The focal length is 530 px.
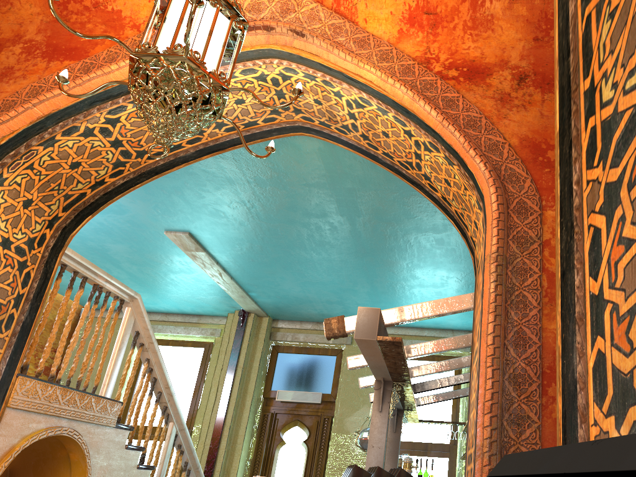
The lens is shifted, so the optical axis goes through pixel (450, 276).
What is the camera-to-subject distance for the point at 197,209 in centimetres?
675

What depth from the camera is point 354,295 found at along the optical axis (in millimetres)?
9482

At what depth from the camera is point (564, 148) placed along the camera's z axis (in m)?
1.12

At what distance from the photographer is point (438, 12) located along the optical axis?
3966mm

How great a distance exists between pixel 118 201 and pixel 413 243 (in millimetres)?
3772

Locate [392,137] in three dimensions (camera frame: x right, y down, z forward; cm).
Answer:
(-45, -115, 436)

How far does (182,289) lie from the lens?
383 inches

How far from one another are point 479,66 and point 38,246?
380 cm

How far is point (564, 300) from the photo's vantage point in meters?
1.01

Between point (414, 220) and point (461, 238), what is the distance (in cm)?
75

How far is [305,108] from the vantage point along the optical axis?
4.67m

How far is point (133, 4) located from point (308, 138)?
174 cm

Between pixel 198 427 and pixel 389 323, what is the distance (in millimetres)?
7817

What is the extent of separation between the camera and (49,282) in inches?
175

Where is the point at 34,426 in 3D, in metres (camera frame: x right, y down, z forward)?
(-3.41, 1.25, 4.41)

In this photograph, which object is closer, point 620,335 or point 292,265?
point 620,335

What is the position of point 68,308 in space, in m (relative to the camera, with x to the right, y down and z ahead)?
(-7.71, 0.67, 10.81)

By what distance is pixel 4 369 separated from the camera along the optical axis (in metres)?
4.05

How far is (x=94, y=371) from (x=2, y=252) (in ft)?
26.7

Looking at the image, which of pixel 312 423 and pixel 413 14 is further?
pixel 312 423

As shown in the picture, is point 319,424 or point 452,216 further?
point 319,424

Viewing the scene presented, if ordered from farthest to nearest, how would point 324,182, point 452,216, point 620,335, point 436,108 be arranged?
1. point 324,182
2. point 452,216
3. point 436,108
4. point 620,335

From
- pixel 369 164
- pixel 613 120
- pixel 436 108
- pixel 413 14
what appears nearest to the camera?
pixel 613 120
